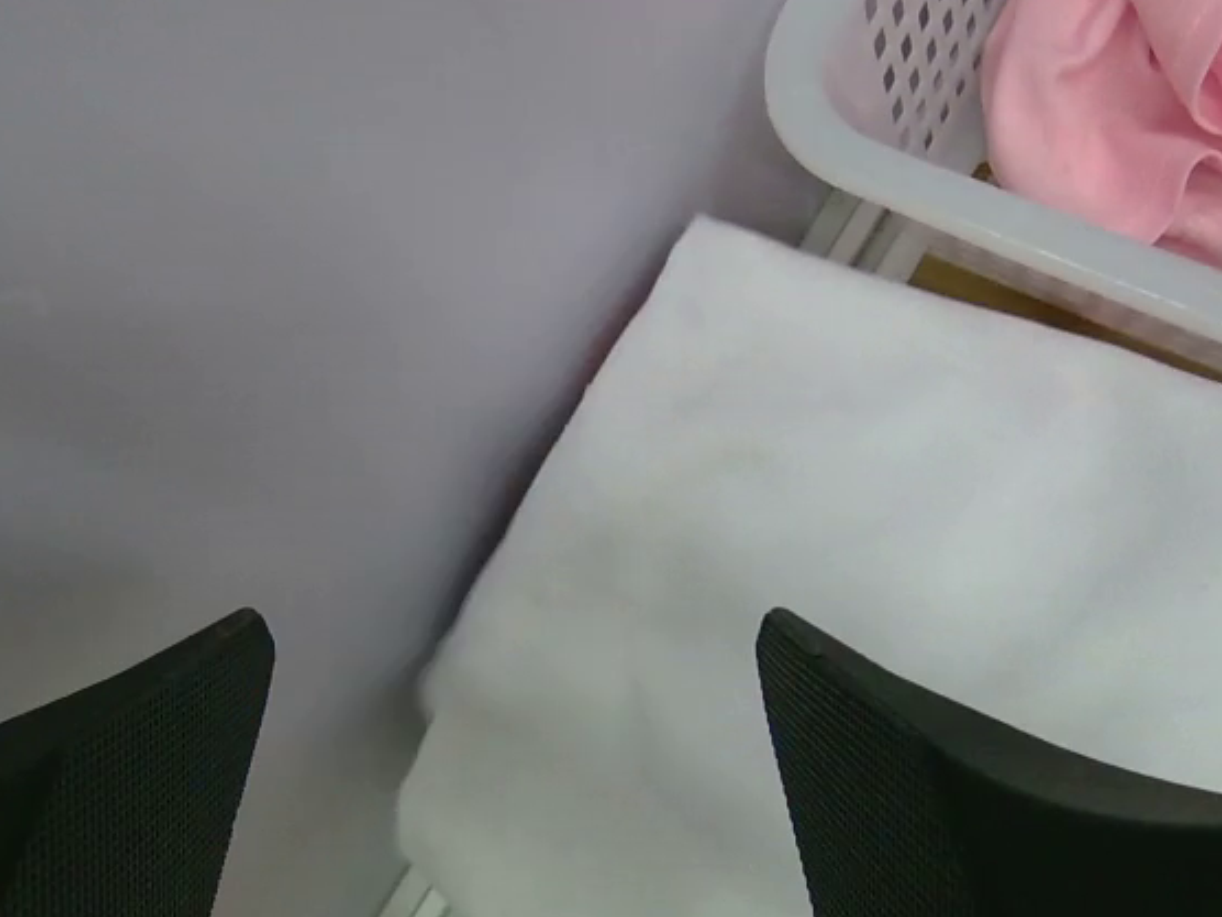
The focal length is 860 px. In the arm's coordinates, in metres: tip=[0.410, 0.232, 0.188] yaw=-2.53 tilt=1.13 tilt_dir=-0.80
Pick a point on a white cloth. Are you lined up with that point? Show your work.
White cloth: pixel (996, 500)
Where the gripper would land if lowered vertically: (618, 661)
Gap right in the picture ≈ 0.094 m
Gap up in the picture ≈ 0.036 m
Picture right, in the arm's axes = (cos(yaw), sin(yaw)) = (cos(-2.53), sin(-2.53)) = (-0.819, -0.574)
Picture up, in the arm's axes = (-sin(yaw), cos(yaw)) = (0.574, -0.819)
Move = gap right * picture right + gap up * picture up = 0.094 * (-0.819, -0.574) + 0.036 * (0.574, -0.819) = (-0.056, -0.083) m
Target = tip + move = (0.410, 0.232) + (-0.056, -0.083) = (0.354, 0.149) m
Length of the move = sqrt((-0.056)^2 + (-0.083)^2) = 0.100 m
Lined up (within 0.02 m)? 0.100 >= 0.02, so no
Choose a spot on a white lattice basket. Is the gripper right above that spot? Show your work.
White lattice basket: pixel (871, 62)
Where the gripper would land if lowered vertically: (618, 661)
Gap right in the picture ≈ 0.075 m
Gap up in the picture ≈ 0.163 m
Picture right, in the arm's axes = (cos(yaw), sin(yaw)) = (cos(-2.53), sin(-2.53)) = (-0.819, -0.574)
Picture up, in the arm's axes = (-sin(yaw), cos(yaw)) = (0.574, -0.819)
Move = gap right * picture right + gap up * picture up = 0.075 * (-0.819, -0.574) + 0.163 * (0.574, -0.819) = (0.032, -0.177) m
Target = tip + move = (0.410, 0.232) + (0.032, -0.177) = (0.442, 0.055) m
Length of the move = sqrt(0.032^2 + (-0.177)^2) = 0.180 m
Lined up (within 0.02 m)? 0.180 >= 0.02, so no
